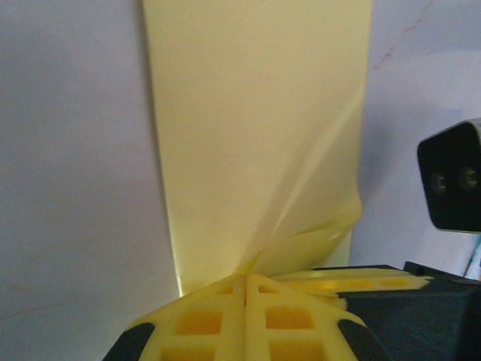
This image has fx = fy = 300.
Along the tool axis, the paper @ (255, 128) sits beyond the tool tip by 0.024 meters.
